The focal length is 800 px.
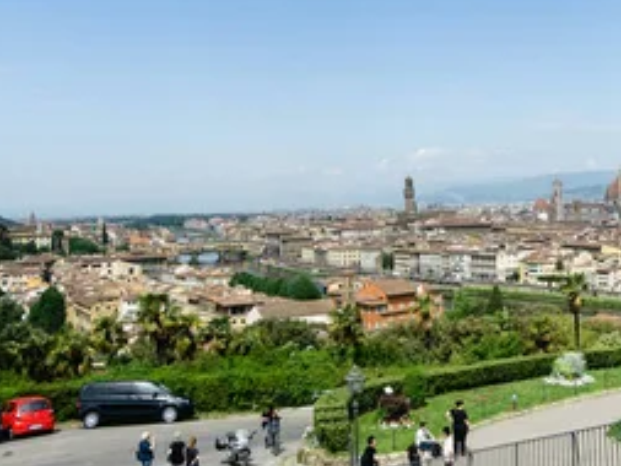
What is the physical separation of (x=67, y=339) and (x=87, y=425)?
429cm

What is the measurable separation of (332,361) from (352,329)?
2517 mm

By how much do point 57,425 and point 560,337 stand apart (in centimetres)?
1895

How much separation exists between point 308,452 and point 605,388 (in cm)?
995

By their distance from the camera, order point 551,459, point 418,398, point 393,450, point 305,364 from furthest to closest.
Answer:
point 305,364, point 418,398, point 393,450, point 551,459

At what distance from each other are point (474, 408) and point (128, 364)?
15.0 metres

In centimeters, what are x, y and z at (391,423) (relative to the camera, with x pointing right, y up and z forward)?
(232, -516, 2240)

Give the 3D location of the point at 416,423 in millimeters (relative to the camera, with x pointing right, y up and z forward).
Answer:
(2955, -5113, 22087)

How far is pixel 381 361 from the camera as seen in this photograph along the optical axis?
32430 millimetres

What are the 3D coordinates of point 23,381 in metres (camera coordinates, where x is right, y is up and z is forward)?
(-9.16, -4.75, 28.72)

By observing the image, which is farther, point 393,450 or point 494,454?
point 393,450

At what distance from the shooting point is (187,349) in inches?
1299

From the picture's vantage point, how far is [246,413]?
2787 centimetres

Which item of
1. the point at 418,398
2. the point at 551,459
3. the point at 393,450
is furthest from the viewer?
the point at 418,398

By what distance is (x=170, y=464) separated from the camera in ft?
65.5

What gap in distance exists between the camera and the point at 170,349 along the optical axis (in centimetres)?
3346

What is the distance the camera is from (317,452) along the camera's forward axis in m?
20.3

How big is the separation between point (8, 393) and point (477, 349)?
15924mm

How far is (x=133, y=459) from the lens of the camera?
71.5ft

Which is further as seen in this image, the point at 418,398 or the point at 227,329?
the point at 227,329

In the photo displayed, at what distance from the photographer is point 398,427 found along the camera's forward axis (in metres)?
22.0

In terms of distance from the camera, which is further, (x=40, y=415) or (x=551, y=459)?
(x=40, y=415)

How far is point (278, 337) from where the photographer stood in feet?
161
